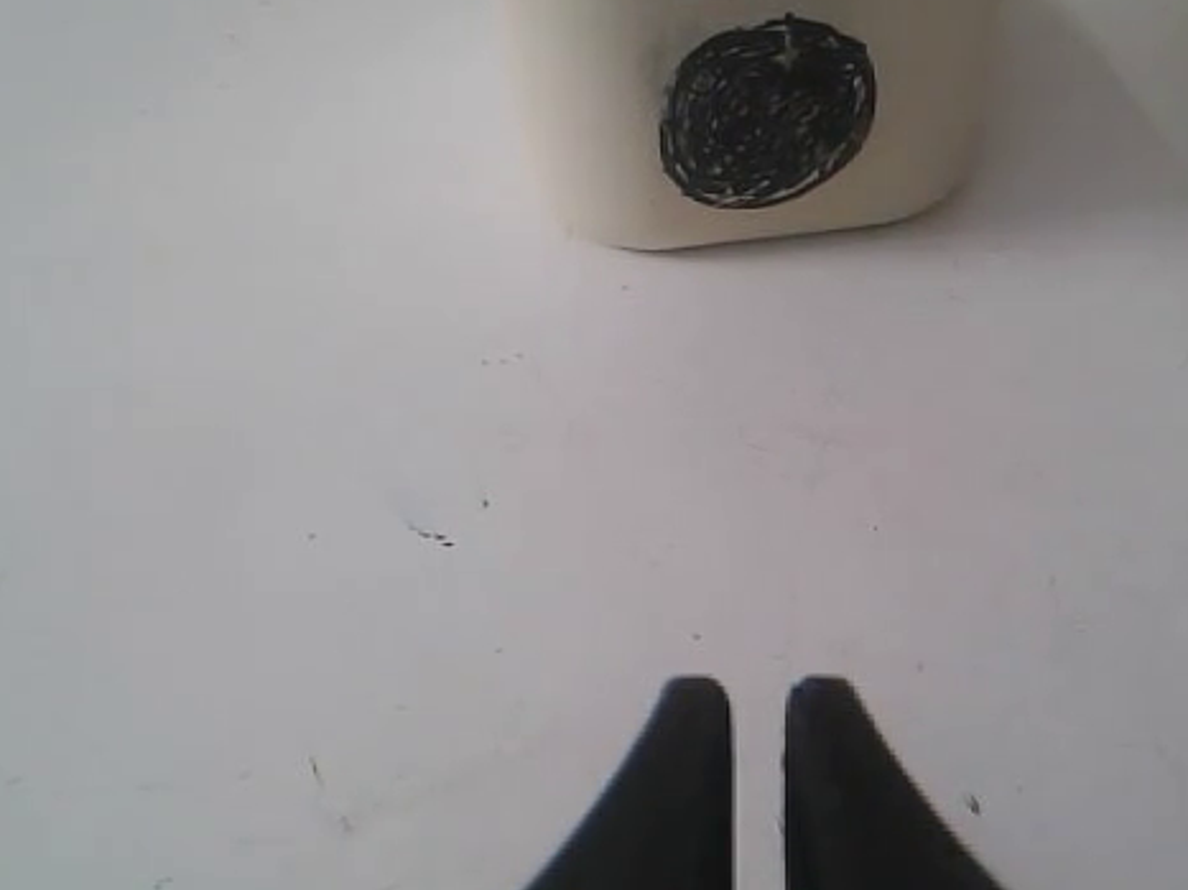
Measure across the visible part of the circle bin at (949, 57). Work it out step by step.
True size ≈ 14.5 cm
Edge pixels: (511, 65), (987, 65)
Apparent size = 987 - 511 = 476 px
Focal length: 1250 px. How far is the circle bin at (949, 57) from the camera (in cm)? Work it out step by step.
Depth = focal length * true size / apparent size = 1250 * 14.5 / 476 = 38.1 cm
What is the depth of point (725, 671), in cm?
28.6
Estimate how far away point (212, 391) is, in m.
0.363
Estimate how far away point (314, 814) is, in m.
0.259
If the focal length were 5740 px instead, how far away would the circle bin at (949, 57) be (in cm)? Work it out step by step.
Depth = focal length * true size / apparent size = 5740 * 14.5 / 476 = 174.9 cm
